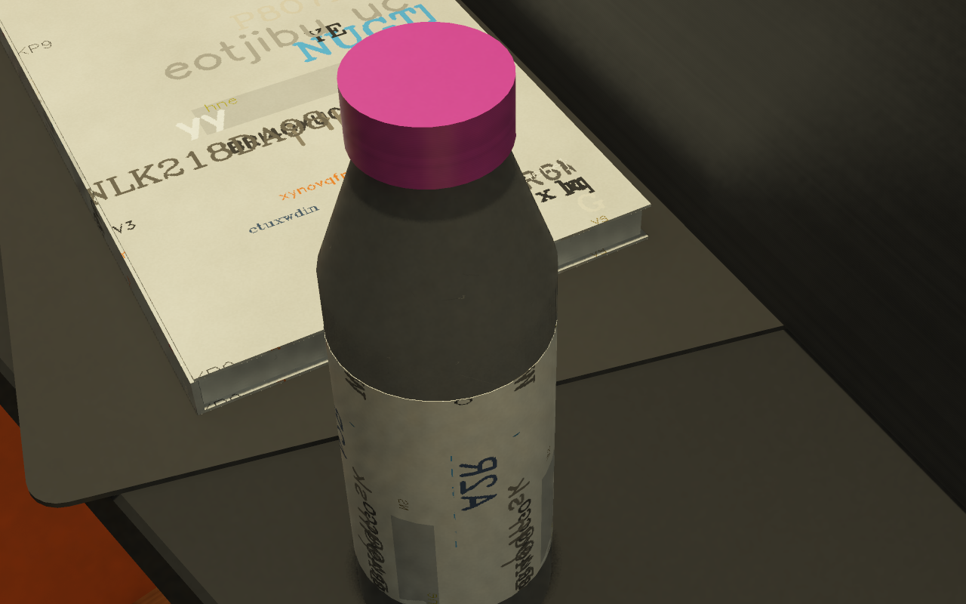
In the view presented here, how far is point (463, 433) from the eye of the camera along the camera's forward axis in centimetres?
27.4

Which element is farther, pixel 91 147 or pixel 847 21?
pixel 91 147

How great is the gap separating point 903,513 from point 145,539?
0.605 feet

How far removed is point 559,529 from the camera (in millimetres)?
349

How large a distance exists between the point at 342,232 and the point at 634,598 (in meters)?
0.127

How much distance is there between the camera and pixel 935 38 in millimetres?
299

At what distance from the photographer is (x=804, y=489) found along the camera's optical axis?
0.356 meters

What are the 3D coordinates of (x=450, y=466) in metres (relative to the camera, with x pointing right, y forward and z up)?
(-0.006, 0.280, -0.032)

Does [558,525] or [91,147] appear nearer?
[558,525]

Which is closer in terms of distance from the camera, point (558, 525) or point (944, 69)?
point (944, 69)

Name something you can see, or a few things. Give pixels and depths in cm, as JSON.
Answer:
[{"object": "bottle", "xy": [441, 325], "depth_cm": 25.5}]

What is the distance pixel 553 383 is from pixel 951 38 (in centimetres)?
10.7

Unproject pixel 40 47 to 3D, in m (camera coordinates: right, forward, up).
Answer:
(-0.144, 0.472, 0.083)

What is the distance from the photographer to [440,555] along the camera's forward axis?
0.985ft

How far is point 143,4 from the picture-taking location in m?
0.489

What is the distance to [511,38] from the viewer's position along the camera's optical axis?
0.485 meters

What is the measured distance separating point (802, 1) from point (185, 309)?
0.176 metres

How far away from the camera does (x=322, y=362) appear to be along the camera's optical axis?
38.6cm
